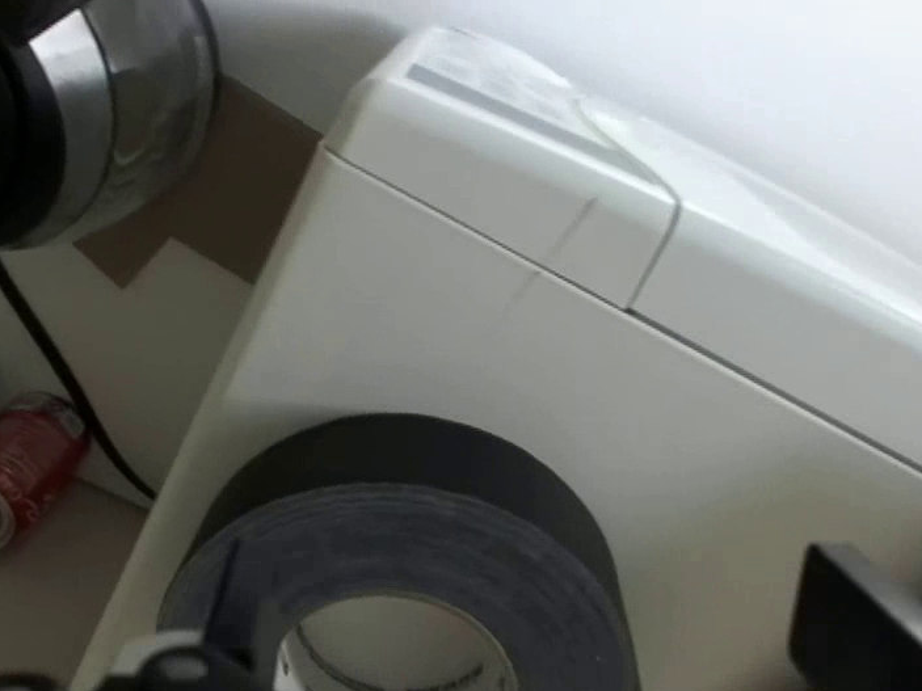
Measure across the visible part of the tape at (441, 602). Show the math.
Physical size ≈ 14.1 cm
Opposite edges: (219, 492), (636, 678)
Apparent size = √((636 − 219)² + (678 − 492)²) = 457 px
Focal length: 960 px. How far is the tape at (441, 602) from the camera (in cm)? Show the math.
Depth = focal length × physical size ÷ apparent size = 960 × 14.1 ÷ 457 = 29.6 cm
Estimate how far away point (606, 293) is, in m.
0.288
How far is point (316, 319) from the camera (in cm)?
30.2
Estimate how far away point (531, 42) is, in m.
0.537
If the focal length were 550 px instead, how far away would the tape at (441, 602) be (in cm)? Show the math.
Depth = focal length × physical size ÷ apparent size = 550 × 14.1 ÷ 457 = 17.0 cm
